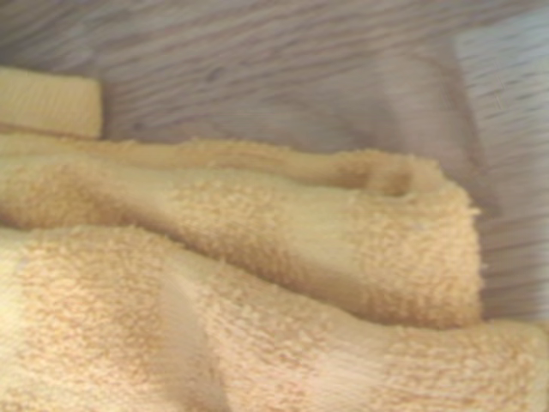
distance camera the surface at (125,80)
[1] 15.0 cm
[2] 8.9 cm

1

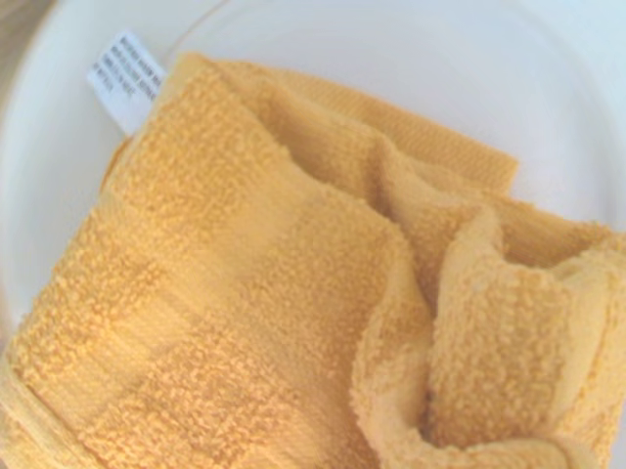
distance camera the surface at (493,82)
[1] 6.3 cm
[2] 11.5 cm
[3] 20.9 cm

3

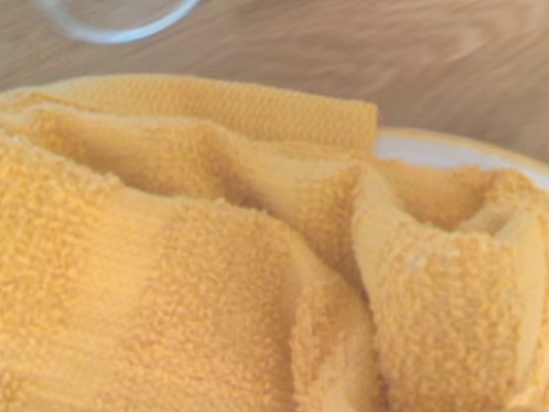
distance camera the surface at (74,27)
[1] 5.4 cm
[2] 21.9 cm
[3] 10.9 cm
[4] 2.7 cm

2

